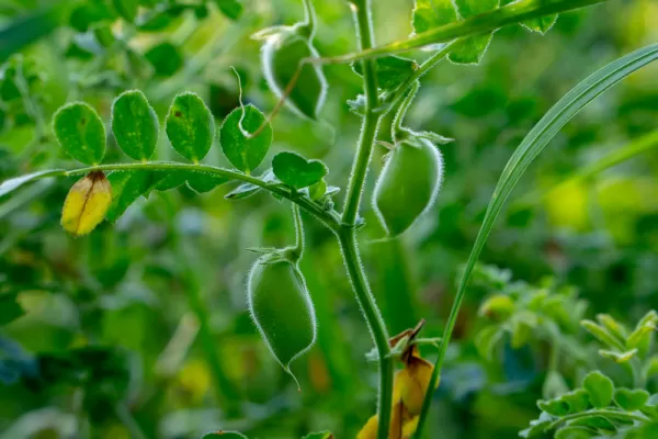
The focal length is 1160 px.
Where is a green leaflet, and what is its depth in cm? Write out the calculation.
Pixel: (135, 125)
Opposite edges: (126, 91), (144, 160)
Size in pixels = sqrt((144 - 126)**2 + (160 - 91)**2) = 71 px
Physical size ~ 1.3 cm
Distance = focal length * physical size / size in pixels = 1160 * 1.3 / 71 = 21.2 cm
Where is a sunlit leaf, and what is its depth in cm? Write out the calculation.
Pixel: (190, 126)
Opposite edges: (184, 93), (196, 161)
Size in pixels = sqrt((196 - 184)**2 + (161 - 93)**2) = 69 px
Physical size ~ 1.3 cm
Distance = focal length * physical size / size in pixels = 1160 * 1.3 / 69 = 21.9 cm
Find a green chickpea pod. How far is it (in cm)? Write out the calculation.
Pixel: (282, 301)
Opposite edges: (293, 375), (295, 206)
Size in pixels = sqrt((295 - 293)**2 + (375 - 206)**2) = 169 px
Physical size ~ 3.1 cm
Distance = focal length * physical size / size in pixels = 1160 * 3.1 / 169 = 21.3 cm
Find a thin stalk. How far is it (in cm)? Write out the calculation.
Pixel: (212, 170)
Opposite edges: (38, 177), (337, 216)
Size in pixels = sqrt((337 - 38)**2 + (216 - 177)**2) = 302 px
Physical size ~ 5.3 cm
Distance = focal length * physical size / size in pixels = 1160 * 5.3 / 302 = 20.4 cm
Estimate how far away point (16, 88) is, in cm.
26.3
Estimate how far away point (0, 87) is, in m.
0.261
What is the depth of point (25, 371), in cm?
27.3
